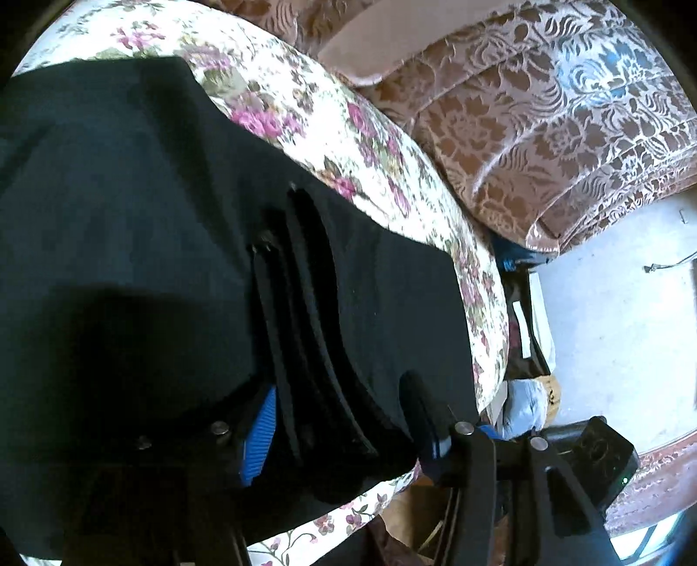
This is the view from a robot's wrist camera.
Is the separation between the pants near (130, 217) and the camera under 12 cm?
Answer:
Yes.
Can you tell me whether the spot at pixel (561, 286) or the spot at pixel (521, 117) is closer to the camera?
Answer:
The spot at pixel (521, 117).
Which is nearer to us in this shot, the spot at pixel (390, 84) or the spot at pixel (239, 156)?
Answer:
The spot at pixel (239, 156).
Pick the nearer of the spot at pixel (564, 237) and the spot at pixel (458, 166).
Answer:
The spot at pixel (458, 166).
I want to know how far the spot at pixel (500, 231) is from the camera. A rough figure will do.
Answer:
63 cm.
